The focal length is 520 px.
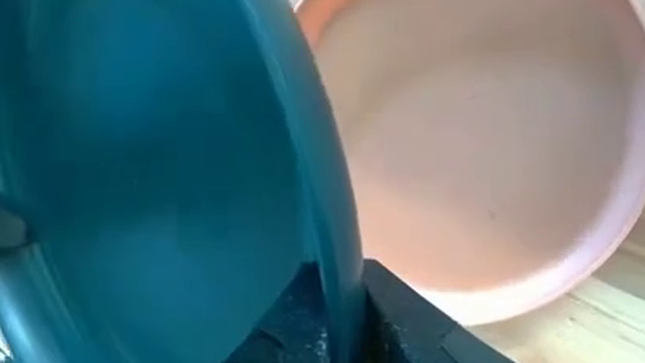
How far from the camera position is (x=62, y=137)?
0.584 feet

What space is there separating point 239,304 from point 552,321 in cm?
16.8

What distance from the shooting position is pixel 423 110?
0.878 ft

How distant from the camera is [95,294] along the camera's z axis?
0.600 feet

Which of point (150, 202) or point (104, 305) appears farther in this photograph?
point (104, 305)

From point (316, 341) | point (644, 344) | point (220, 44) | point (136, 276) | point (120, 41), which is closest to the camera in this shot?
point (316, 341)

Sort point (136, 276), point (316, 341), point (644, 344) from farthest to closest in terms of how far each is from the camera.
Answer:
point (644, 344) > point (136, 276) > point (316, 341)

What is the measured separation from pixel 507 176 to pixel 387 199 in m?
0.06

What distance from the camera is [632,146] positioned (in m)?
0.22

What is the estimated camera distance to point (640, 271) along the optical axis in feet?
0.74

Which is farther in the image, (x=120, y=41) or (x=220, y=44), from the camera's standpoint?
(x=120, y=41)

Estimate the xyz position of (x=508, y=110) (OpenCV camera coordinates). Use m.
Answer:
(0.085, -0.033, 0.247)

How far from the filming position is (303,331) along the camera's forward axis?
0.07 metres

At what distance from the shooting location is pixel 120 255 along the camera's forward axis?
0.17 metres

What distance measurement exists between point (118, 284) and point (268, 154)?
9.0 centimetres

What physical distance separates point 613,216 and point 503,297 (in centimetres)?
6.0

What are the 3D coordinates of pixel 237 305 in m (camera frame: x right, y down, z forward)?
(-0.023, 0.034, 0.140)

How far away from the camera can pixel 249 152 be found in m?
0.12

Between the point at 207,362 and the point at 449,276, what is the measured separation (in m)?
0.15

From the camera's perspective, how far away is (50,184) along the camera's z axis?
18.8 cm

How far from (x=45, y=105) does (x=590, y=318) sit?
24.0 cm

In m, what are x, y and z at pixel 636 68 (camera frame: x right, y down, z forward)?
(0.127, -0.046, 0.221)

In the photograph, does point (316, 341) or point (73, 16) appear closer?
point (316, 341)
